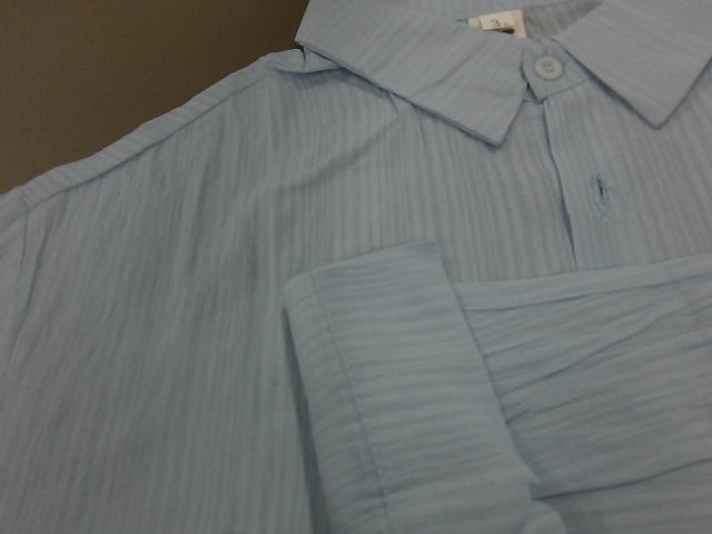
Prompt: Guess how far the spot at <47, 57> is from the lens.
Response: Approximately 30cm.

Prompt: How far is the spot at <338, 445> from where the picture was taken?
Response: Close to 17cm.

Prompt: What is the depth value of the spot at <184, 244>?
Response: Around 22cm.

